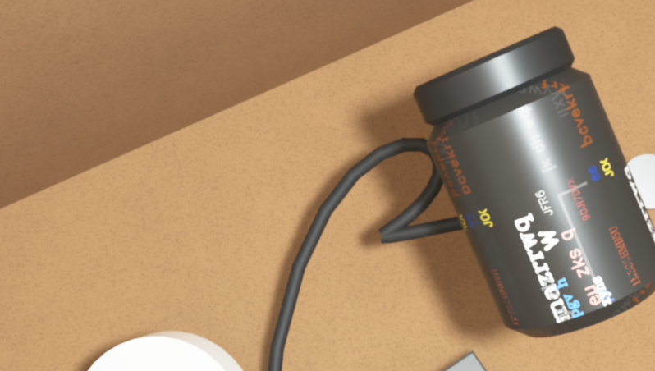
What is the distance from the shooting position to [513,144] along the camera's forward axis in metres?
0.360

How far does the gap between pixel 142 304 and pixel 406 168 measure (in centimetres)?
13.1

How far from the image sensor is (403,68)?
1.648 feet

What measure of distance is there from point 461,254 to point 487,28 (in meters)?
0.106

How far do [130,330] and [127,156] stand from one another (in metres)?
0.078

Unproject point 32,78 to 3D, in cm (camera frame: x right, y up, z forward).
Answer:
(-10.2, 3.7, 38.2)

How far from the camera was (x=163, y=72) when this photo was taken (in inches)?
16.85

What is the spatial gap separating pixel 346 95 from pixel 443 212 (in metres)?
0.069

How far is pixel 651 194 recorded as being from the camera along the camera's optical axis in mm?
484

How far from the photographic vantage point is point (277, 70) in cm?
48.3

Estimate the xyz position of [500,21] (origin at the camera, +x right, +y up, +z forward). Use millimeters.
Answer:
(79, 75, 506)

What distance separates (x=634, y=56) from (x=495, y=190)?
0.169m

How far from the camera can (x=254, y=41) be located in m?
0.439

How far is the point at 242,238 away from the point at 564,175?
17.3cm

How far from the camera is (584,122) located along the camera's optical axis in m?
0.365

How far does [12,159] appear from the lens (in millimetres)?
444

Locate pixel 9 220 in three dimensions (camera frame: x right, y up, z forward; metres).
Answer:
(-0.142, -0.016, 0.491)

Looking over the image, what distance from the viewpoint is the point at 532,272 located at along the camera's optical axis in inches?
14.44
